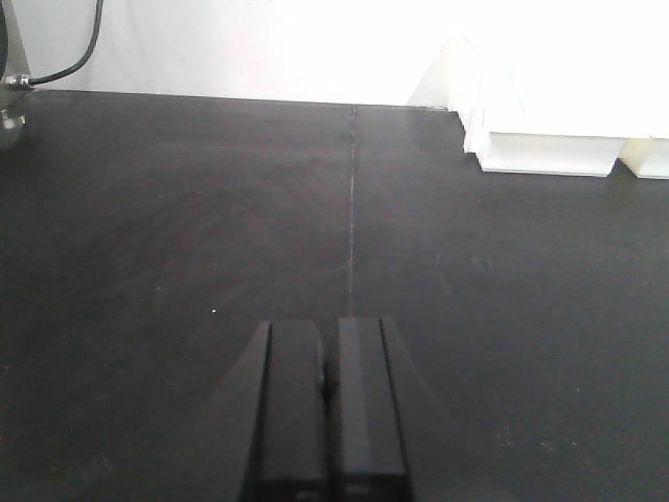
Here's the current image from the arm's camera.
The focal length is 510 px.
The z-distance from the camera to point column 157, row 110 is 675 mm.
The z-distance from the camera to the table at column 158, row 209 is 465 mm.
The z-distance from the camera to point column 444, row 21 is 672 mm.
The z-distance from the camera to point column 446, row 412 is 287 mm.
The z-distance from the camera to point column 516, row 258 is 415 mm.
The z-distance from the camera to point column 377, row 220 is 461 mm.
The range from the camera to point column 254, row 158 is 566 mm.
